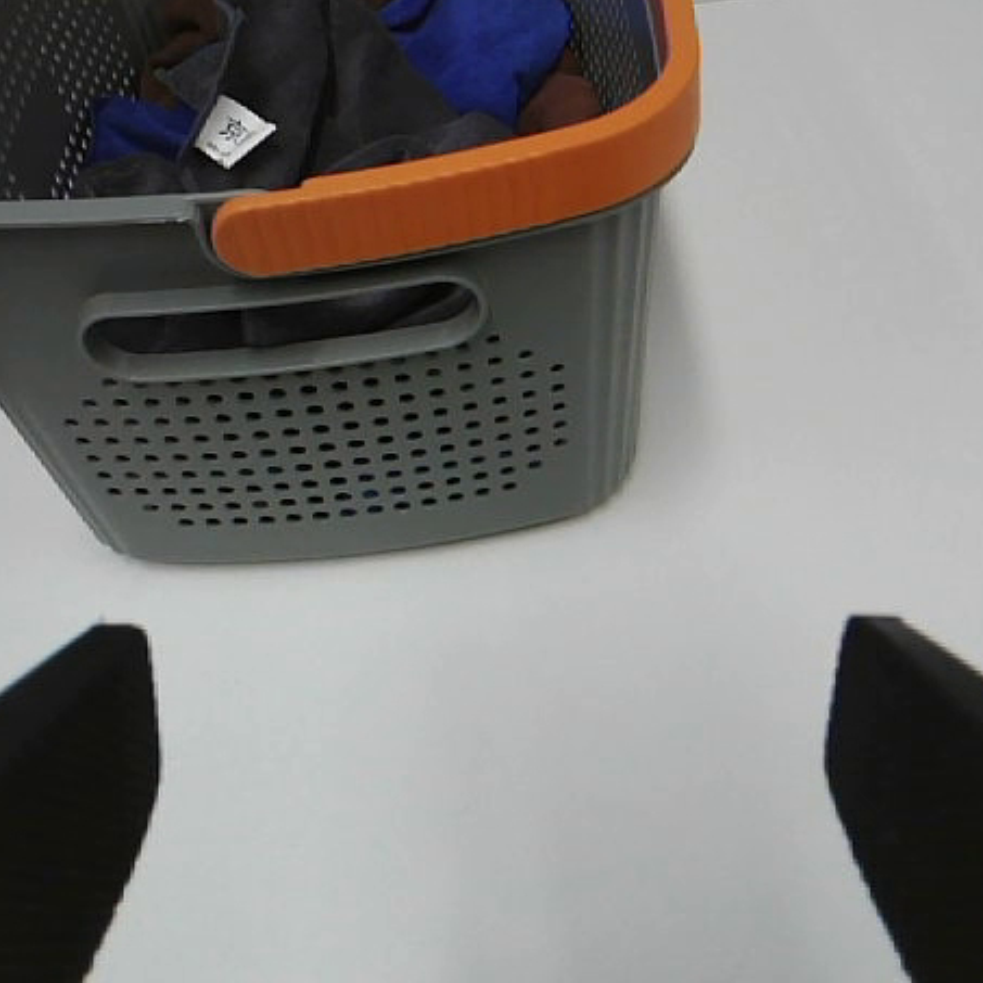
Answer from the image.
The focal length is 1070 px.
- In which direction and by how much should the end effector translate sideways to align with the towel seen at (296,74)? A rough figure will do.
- left: 8 centimeters
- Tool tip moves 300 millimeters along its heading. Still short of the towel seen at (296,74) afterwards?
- yes
